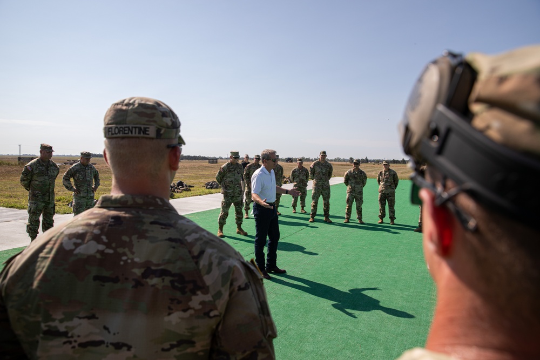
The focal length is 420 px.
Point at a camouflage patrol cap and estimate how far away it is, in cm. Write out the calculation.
Position in the image: (142, 120)
Edge pixels: (105, 116), (180, 124)
Apparent size = √((180 − 105)² + (124 − 116)²) = 75 px
True size ≈ 18.5 cm
Distance = focal length × true size / apparent size = 420 × 18.5 / 75 = 103.6 cm
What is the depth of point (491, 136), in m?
0.654
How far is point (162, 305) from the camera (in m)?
0.969
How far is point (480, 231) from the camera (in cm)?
65.4
